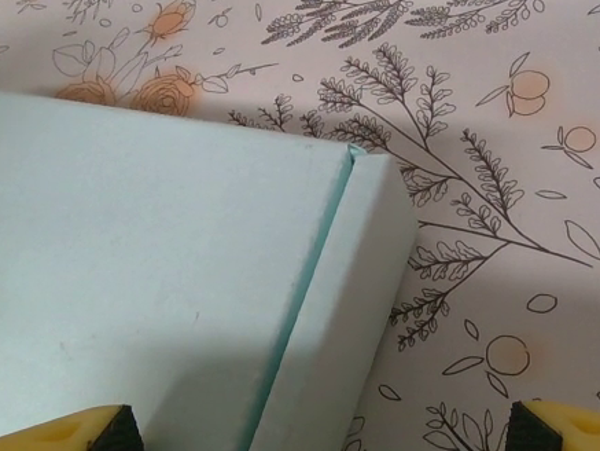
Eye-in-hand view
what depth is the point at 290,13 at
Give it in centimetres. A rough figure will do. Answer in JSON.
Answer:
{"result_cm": 18}
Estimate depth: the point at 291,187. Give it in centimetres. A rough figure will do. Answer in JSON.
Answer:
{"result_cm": 11}
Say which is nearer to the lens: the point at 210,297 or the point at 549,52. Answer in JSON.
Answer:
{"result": "point at 210,297"}
